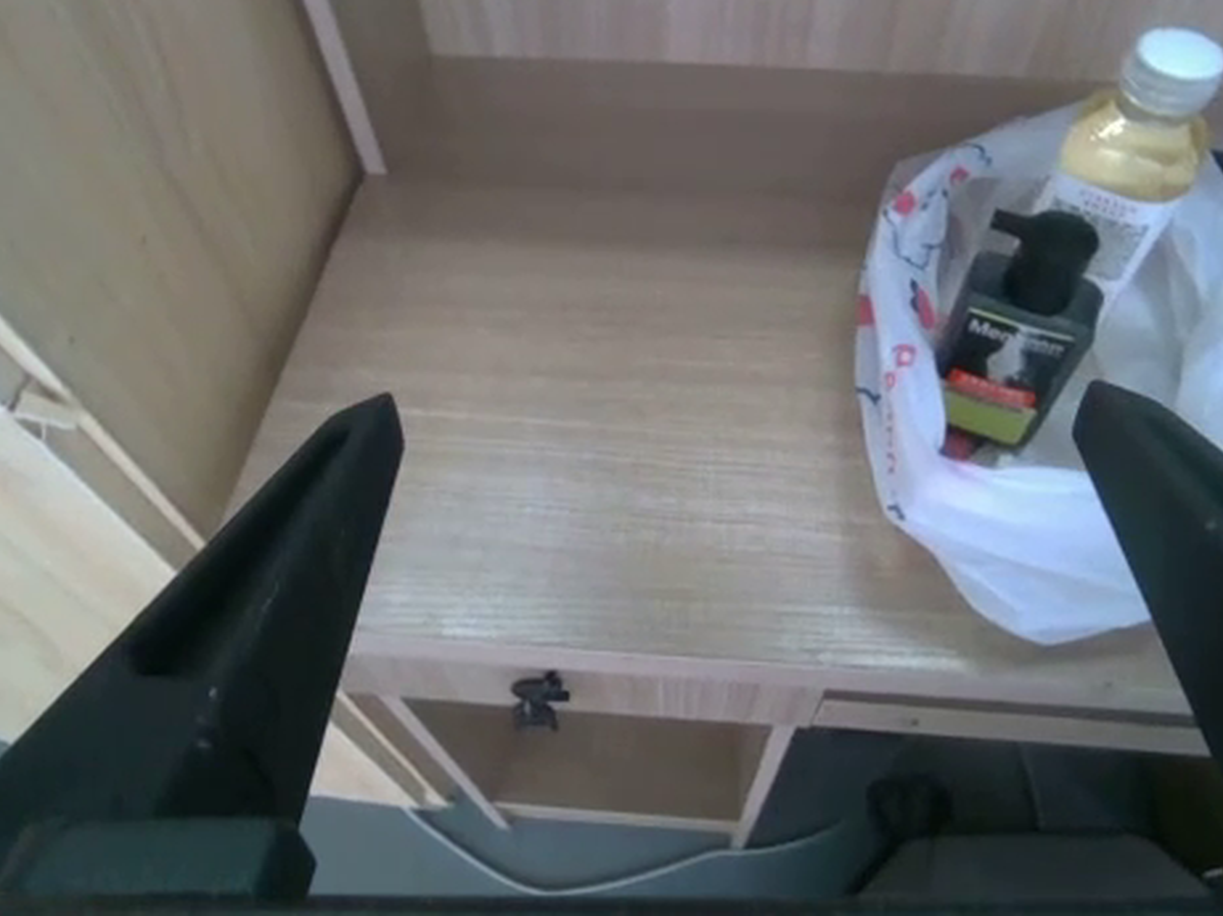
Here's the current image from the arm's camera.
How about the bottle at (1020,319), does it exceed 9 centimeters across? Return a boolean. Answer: false
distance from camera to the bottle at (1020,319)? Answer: ~40.7 centimeters
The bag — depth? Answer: ~36.8 centimeters
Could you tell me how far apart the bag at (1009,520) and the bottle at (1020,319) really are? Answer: ~10.1 centimeters
